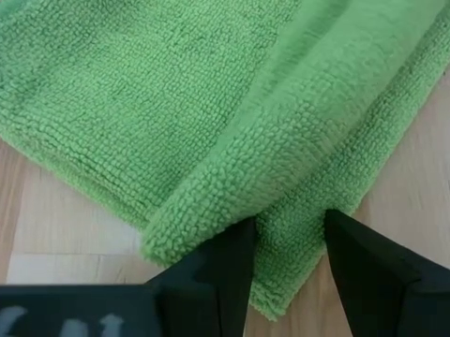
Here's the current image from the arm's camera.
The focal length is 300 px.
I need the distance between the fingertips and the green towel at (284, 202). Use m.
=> 0.009m.
